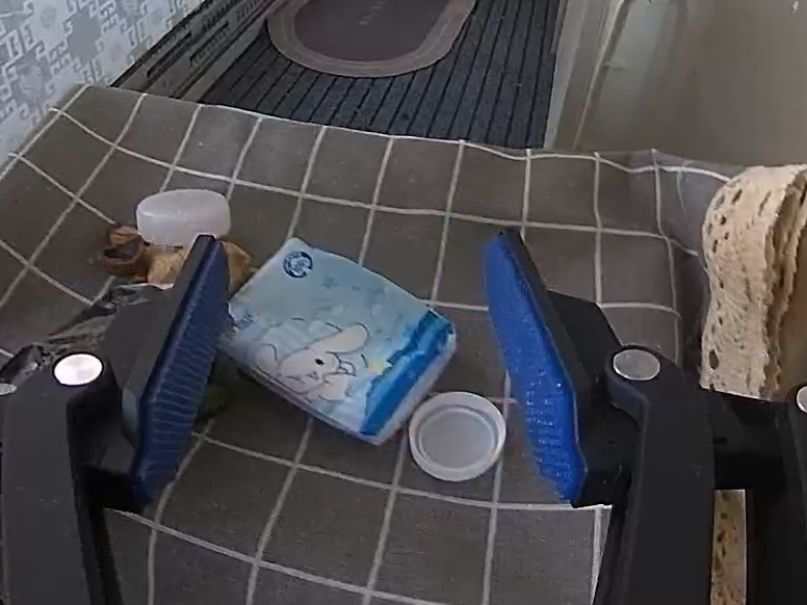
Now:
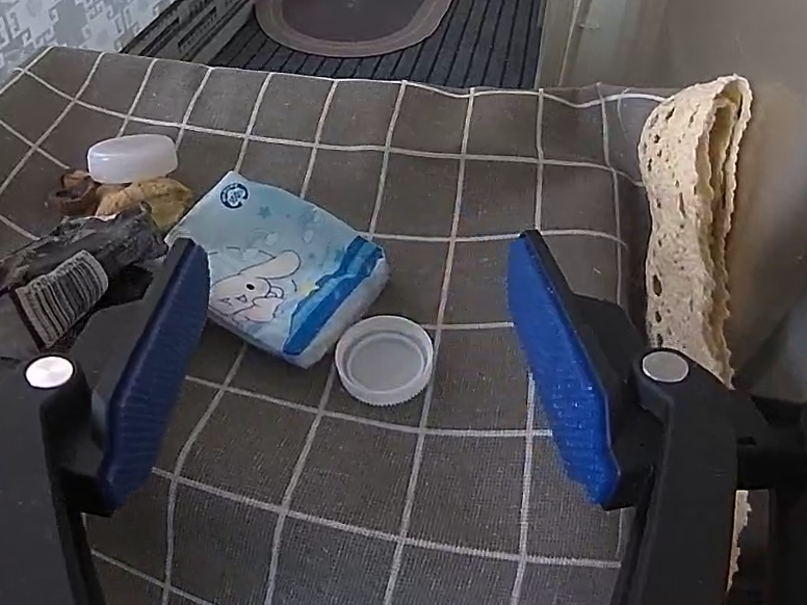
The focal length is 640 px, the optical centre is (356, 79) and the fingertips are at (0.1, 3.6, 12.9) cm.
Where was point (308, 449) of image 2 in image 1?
[386, 528]
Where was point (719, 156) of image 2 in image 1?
[781, 241]
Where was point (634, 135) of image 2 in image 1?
[697, 213]
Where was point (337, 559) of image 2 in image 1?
out of view
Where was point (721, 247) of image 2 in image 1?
[777, 326]
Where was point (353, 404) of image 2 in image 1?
[426, 480]
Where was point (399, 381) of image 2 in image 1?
[472, 457]
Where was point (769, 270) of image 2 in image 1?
out of view
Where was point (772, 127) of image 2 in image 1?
out of view
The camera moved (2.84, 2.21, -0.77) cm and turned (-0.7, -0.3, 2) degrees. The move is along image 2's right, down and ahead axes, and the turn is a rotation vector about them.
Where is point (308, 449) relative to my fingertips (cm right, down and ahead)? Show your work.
In image 1: (386, 528)
Lens distortion: too large to triangulate
Depth ≈ 16.3 cm
Right of the camera ≈ -1.4 cm
Down from the camera ≈ 10.7 cm
Offset = (right, down, depth) - fingertips = (-1.4, 10.7, 16.3) - (0.1, 3.6, 12.9) = (-1.5, 7.1, 3.4) cm
Would the fingertips close on that exact spot? no
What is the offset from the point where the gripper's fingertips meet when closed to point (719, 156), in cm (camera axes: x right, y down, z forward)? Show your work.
In image 1: (781, 241)
Lens distortion: too large to triangulate
Depth ≈ 18.5 cm
Right of the camera ≈ 11.9 cm
Down from the camera ≈ 2.5 cm
Offset = (right, down, depth) - fingertips = (11.9, 2.5, 18.5) - (0.1, 3.6, 12.9) = (11.8, -1.1, 5.6) cm
Would the fingertips close on that exact spot? no
